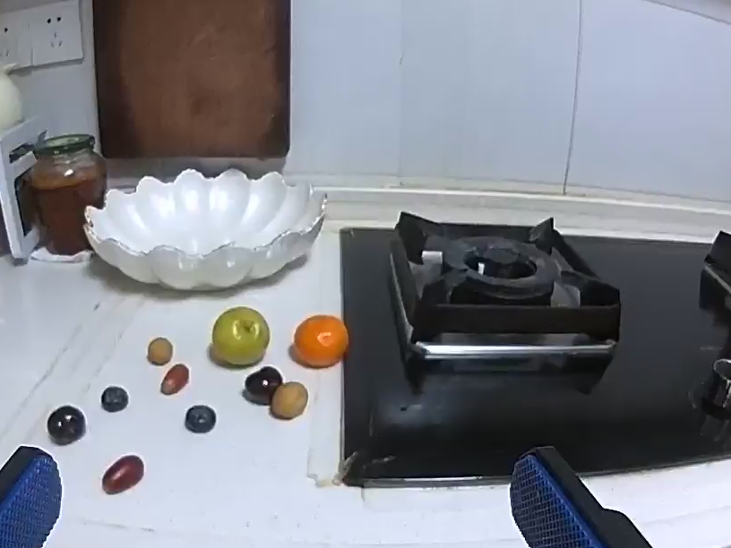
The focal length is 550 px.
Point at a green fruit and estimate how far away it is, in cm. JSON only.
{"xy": [240, 334], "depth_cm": 44.3}
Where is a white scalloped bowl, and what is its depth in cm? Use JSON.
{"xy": [190, 233], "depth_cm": 71.2}
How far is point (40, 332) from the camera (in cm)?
51.6
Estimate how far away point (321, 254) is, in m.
0.670
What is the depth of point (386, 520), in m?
0.313
